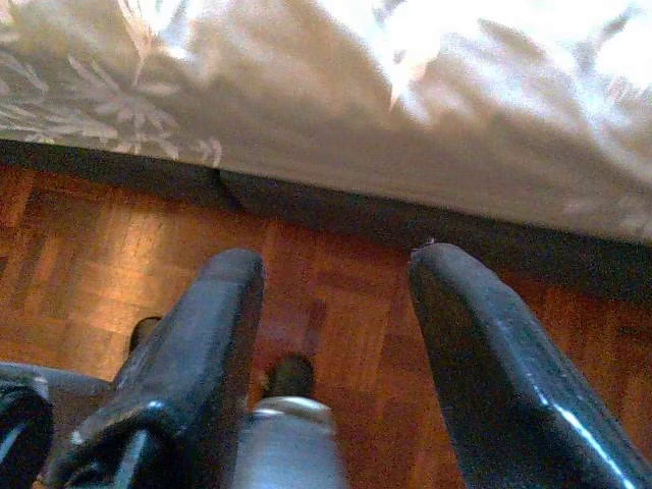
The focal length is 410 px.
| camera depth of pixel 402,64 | 28.3 centimetres |
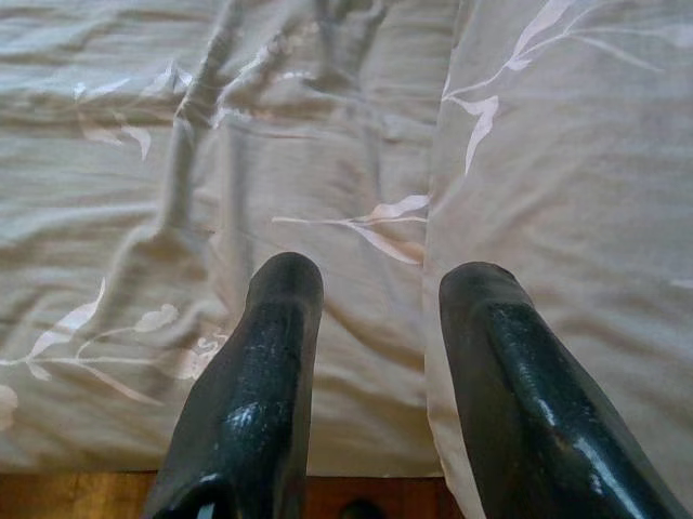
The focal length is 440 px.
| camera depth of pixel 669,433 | 19.6 centimetres |
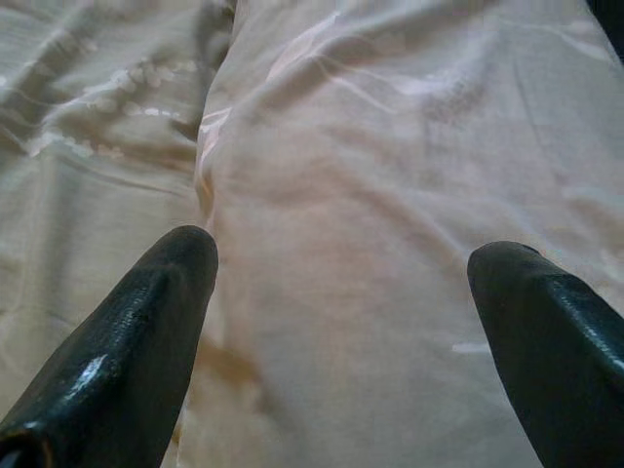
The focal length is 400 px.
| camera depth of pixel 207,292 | 9.8 centimetres |
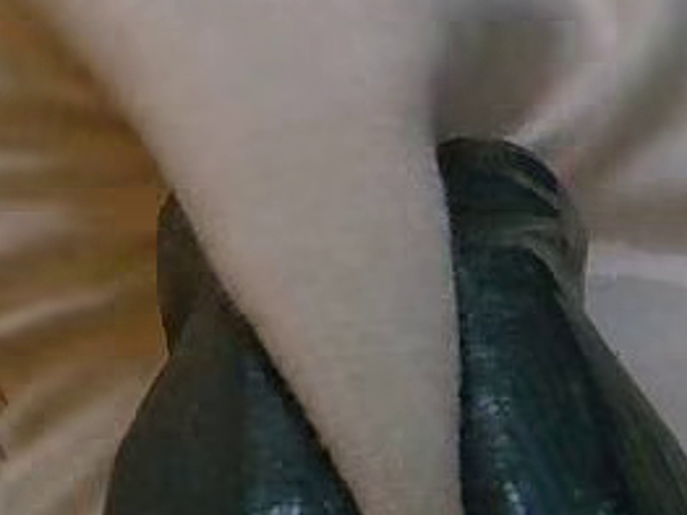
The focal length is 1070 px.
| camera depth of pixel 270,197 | 6.8 centimetres |
